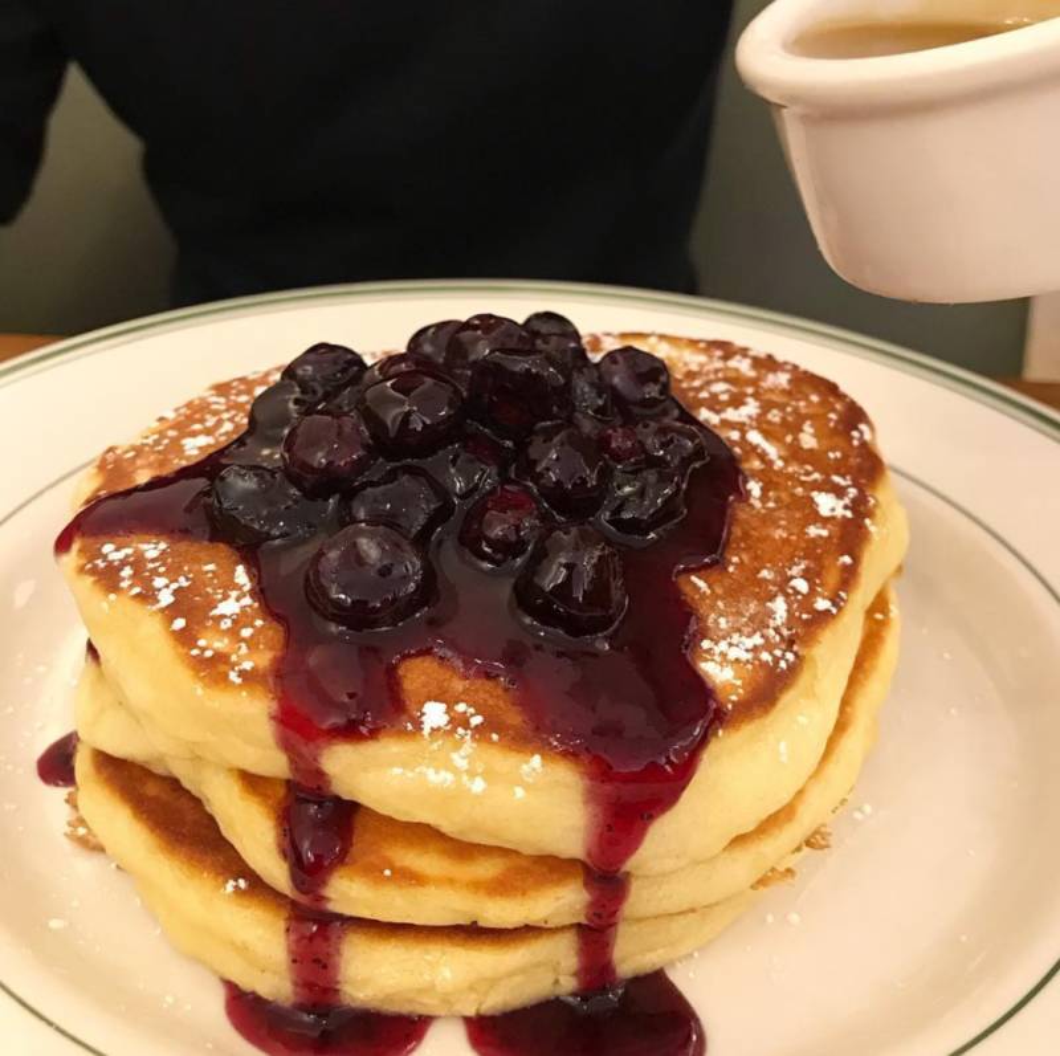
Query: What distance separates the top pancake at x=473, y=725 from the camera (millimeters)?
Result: 253 millimeters
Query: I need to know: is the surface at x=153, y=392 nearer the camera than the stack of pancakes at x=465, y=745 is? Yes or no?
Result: No
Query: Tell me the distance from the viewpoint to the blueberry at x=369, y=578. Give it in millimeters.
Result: 257 millimeters
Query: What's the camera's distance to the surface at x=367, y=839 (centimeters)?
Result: 26.2 centimeters
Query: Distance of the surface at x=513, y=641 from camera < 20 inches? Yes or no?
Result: Yes
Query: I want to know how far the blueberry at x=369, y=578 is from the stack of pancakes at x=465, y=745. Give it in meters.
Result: 0.026 meters
